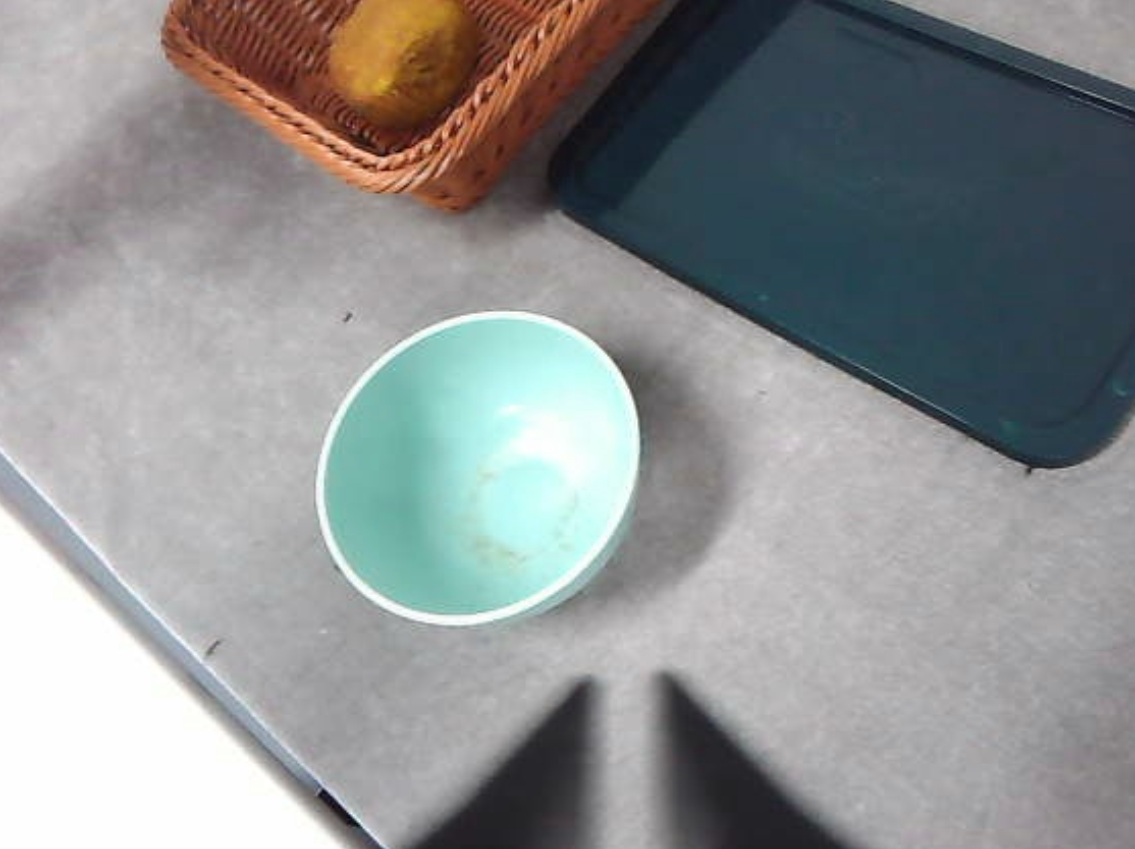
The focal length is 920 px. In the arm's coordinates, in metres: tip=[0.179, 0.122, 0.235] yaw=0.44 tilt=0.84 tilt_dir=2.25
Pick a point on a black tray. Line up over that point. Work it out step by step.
Black tray: pixel (913, 212)
Where the gripper would land: (777, 830)
Error right in the image: about 0.072 m
Error up in the image: about 0.239 m
Image right, in the arm's axes = (cos(yaw), sin(yaw)) = (cos(0.44), sin(0.44)) = (0.905, 0.426)
Image up, in the arm's axes = (-sin(yaw), cos(yaw)) = (-0.426, 0.905)
Move = error right * image right + error up * image up = 0.072 * (0.905, 0.426) + 0.239 * (-0.426, 0.905) = (-0.037, 0.247) m
Goal = tip + move = (0.179, 0.122) + (-0.037, 0.247) = (0.142, 0.369) m
Distance to move = sqrt((-0.037)^2 + 0.247^2) = 0.250 m
Lined up to begin with (within 0.02 m)? 0.250 >= 0.02, so no
